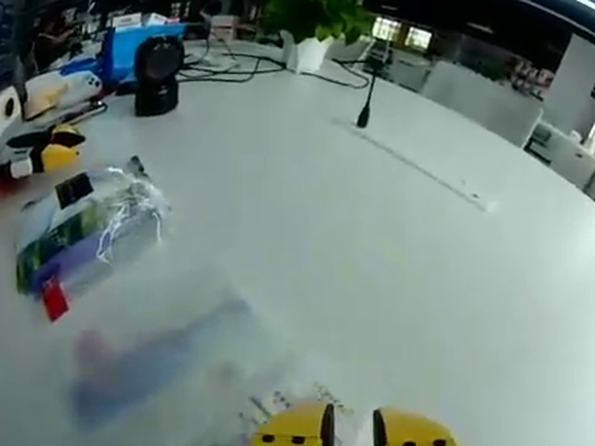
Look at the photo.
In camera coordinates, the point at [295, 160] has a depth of 14.1 inches.
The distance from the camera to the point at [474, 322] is 7.6 inches.
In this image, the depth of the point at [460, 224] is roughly 11.9 inches.
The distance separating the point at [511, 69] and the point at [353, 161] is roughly 196.7 inches.
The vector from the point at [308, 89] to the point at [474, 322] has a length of 24.9 inches.
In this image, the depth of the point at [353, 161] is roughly 15.0 inches.
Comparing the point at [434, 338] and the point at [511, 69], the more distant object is the point at [511, 69].
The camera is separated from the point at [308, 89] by 26.4 inches.
